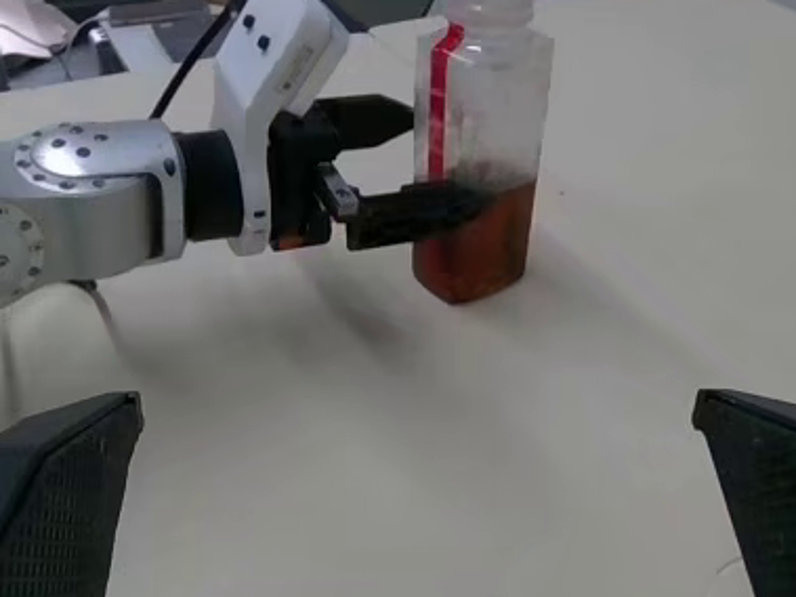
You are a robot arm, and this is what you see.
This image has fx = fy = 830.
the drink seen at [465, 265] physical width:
61mm
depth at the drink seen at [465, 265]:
410mm
